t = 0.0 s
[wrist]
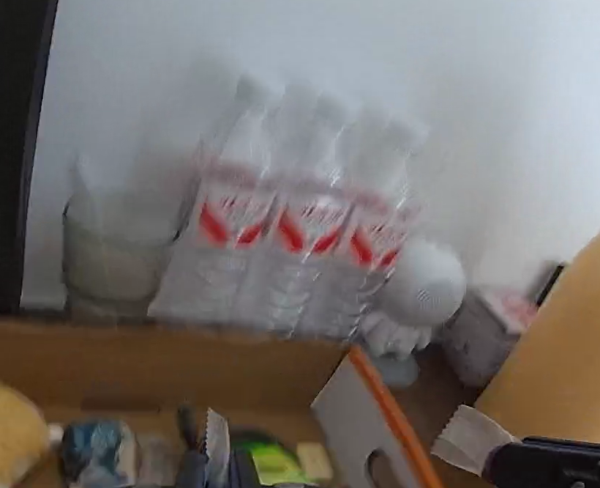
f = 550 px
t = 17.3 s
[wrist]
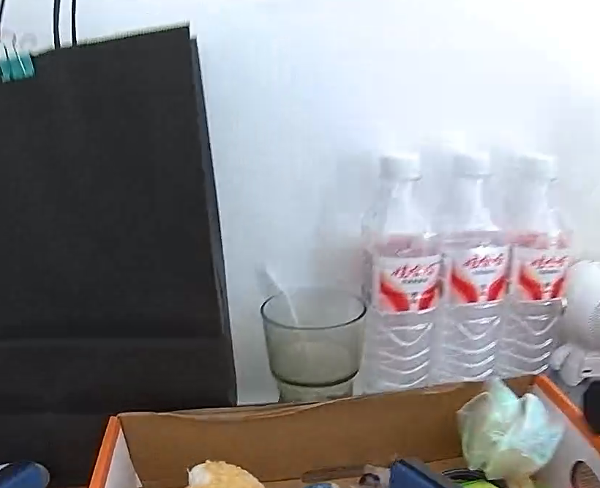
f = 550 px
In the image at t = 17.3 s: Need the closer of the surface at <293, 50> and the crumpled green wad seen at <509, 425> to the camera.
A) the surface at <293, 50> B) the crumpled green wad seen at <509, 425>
B) the crumpled green wad seen at <509, 425>
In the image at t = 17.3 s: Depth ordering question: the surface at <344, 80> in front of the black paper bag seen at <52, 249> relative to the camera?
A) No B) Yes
A) No
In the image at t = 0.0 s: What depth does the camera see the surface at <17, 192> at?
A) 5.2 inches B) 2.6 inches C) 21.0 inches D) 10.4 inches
D) 10.4 inches
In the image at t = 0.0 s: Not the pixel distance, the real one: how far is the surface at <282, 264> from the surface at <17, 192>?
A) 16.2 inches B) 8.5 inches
B) 8.5 inches
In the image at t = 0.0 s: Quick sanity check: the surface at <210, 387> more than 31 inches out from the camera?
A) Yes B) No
B) No
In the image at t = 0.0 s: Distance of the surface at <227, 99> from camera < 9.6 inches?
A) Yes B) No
B) No
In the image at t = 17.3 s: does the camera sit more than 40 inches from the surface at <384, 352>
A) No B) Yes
A) No
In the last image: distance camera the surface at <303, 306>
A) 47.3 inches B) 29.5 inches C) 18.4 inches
C) 18.4 inches
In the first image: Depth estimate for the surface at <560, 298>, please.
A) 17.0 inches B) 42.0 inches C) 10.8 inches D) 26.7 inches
A) 17.0 inches
